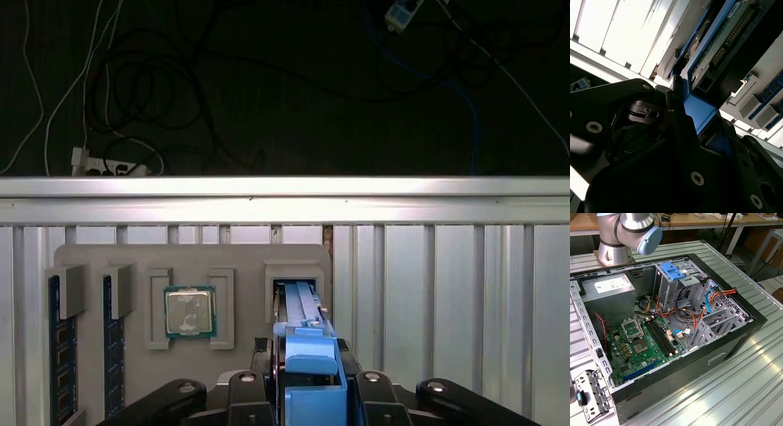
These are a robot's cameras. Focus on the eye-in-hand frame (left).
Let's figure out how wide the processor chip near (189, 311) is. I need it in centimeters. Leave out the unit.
3.6
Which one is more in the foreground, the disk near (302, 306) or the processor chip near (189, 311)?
disk
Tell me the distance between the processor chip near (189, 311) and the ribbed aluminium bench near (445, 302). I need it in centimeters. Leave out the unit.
19.7
